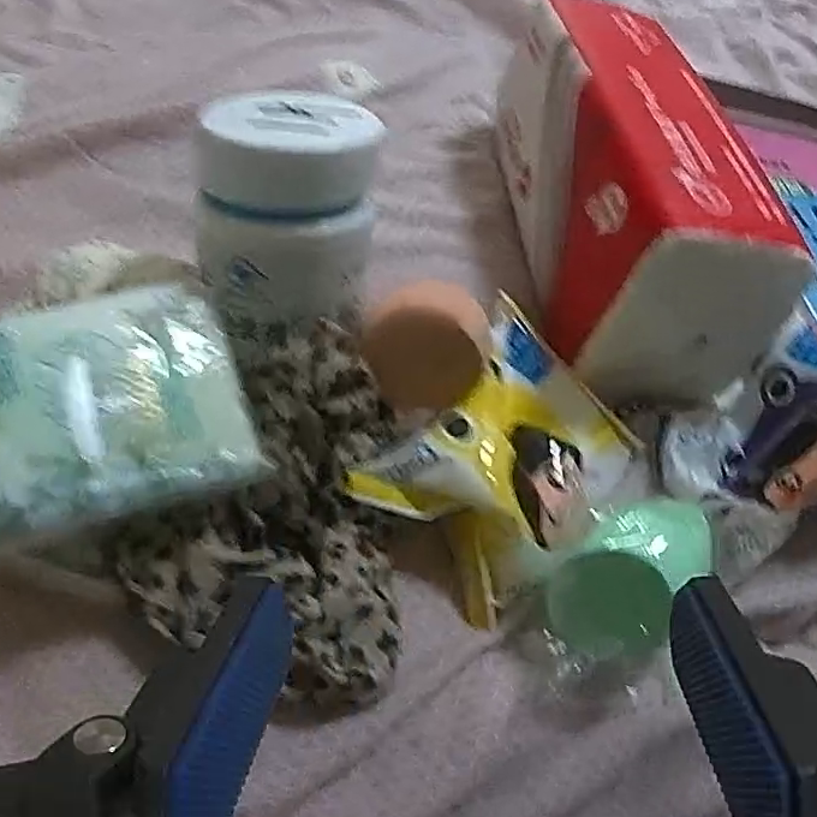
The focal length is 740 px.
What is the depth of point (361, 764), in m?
0.18
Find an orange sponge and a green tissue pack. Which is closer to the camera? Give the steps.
Orange sponge: pixel (425, 339), depth ≈ 20.0 cm
Green tissue pack: pixel (89, 418), depth ≈ 15.0 cm
Depths: 15.0 < 20.0
Answer: green tissue pack
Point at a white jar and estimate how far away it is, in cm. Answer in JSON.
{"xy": [286, 202], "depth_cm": 16.9}
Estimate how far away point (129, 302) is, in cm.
16.5
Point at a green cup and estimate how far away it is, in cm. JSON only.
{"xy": [618, 586], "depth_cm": 20.0}
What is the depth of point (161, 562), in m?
0.17
